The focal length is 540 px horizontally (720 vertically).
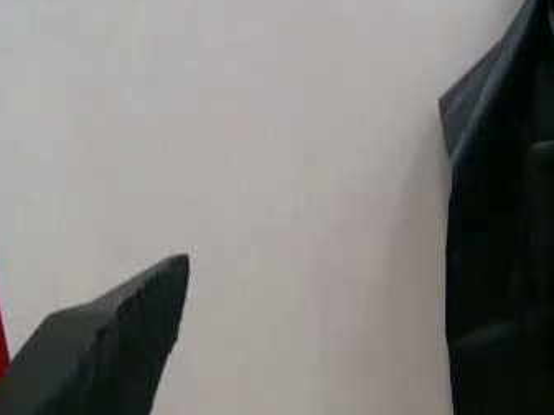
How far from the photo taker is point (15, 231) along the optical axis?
594 mm

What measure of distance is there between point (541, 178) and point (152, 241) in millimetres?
396

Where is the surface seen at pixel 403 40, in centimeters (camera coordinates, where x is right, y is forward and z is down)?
(12.4, 51.9, -12.1)

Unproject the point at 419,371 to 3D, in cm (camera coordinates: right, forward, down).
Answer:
(15.5, 55.4, 13.3)

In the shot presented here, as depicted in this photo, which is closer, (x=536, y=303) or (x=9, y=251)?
(x=536, y=303)

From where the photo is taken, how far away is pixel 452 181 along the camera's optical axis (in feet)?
1.482

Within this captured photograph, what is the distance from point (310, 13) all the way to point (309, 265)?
0.613 feet

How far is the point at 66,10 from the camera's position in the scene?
562 mm

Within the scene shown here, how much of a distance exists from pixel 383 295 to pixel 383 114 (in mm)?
140

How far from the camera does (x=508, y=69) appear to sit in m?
0.465

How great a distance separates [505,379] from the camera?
0.498 m

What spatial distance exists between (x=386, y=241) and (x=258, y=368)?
0.172m

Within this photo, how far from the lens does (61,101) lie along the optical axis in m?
0.572

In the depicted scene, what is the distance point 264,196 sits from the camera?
0.555 m

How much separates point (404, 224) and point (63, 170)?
350 mm

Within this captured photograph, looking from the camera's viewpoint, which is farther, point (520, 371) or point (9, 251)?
point (9, 251)

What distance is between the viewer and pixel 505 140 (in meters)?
0.475

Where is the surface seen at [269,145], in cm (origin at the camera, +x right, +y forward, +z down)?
(-0.5, 54.8, -4.5)

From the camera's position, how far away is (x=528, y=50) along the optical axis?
18.61 inches

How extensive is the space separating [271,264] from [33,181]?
0.816ft
